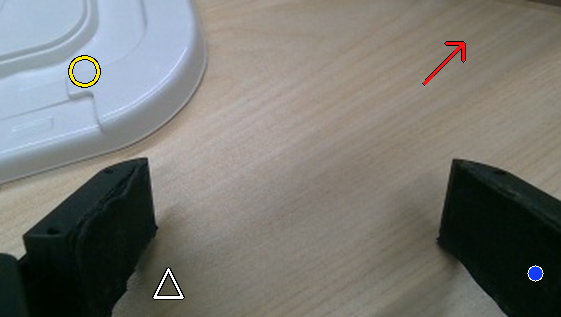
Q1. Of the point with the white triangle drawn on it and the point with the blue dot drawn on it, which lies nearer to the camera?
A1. The point with the blue dot drawn on it.

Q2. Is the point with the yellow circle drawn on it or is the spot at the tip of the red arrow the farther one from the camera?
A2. The spot at the tip of the red arrow.

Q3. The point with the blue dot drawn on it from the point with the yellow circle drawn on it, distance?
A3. 13 cm.

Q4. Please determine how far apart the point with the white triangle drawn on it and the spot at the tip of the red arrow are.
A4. 14 cm.

